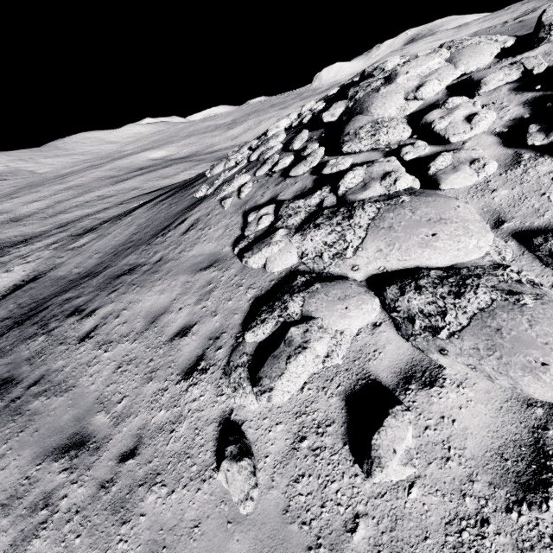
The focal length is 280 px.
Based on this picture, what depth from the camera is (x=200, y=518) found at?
299 centimetres

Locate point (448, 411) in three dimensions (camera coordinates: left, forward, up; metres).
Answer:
(-1.67, 2.67, -1.31)

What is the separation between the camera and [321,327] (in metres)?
3.71

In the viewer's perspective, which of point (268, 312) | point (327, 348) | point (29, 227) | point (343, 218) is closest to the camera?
point (327, 348)

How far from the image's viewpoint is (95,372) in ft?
18.7

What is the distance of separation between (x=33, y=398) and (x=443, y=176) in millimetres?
8958

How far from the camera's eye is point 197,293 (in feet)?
20.1

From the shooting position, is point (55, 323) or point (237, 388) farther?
point (55, 323)

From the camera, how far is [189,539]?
2.88 meters

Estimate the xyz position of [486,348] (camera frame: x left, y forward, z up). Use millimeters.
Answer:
(-2032, 2670, -697)

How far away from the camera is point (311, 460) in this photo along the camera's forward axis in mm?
2928

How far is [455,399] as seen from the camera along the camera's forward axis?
8.88 feet

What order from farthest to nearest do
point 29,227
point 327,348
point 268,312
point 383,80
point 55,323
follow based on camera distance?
point 29,227 → point 55,323 → point 383,80 → point 268,312 → point 327,348

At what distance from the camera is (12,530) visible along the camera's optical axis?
12.3 feet

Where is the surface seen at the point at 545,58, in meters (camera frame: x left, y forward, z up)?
(-5.49, 5.64, 4.45)

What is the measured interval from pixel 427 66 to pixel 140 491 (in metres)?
9.97

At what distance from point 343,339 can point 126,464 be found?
11.4 ft

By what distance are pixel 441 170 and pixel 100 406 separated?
7.11 meters

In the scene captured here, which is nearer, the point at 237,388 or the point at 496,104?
the point at 237,388

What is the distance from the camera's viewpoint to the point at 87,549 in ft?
10.5

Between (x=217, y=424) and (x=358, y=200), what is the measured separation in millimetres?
4188

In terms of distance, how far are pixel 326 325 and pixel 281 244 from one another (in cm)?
206

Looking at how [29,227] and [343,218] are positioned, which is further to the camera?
[29,227]
